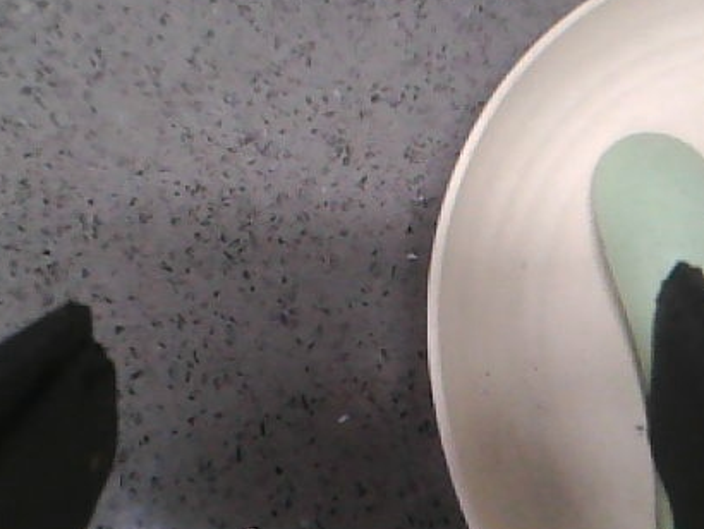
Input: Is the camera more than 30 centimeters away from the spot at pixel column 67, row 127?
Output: no
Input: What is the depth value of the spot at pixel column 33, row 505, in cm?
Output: Somewhere near 8.9 centimeters.
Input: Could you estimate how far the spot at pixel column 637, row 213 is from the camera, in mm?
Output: About 228 millimeters from the camera.
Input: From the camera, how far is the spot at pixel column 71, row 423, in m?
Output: About 0.095 meters from the camera.
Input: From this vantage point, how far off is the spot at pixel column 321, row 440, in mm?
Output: Approximately 227 millimeters.
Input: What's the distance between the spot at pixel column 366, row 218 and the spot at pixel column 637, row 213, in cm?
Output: They're about 7.6 centimeters apart.
